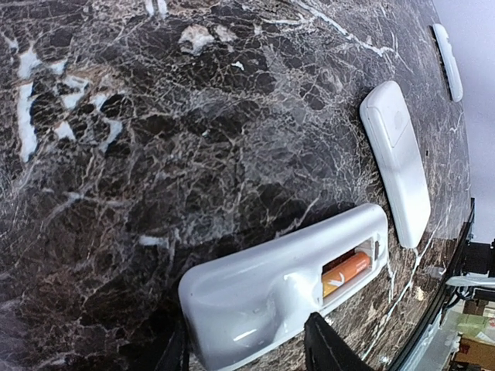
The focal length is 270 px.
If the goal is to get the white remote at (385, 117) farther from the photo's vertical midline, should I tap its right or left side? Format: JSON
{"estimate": "left"}

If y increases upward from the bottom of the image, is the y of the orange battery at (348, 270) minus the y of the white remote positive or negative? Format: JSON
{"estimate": "negative"}

